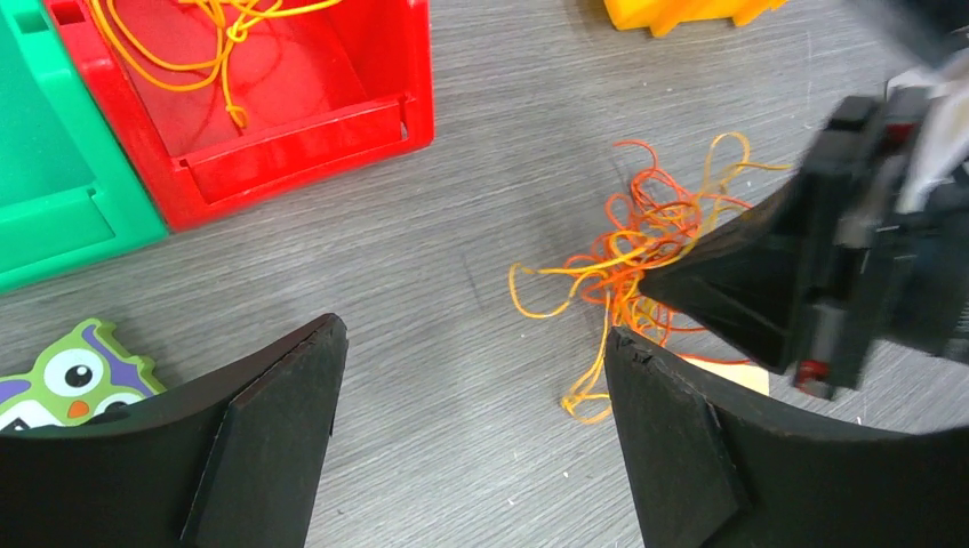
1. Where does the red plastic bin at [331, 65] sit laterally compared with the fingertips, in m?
Left by 0.075 meters.
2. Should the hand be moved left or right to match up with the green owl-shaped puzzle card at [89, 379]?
Left.
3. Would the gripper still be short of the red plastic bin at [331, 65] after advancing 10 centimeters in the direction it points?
Yes.
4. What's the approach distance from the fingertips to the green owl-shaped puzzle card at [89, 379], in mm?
5 millimeters.
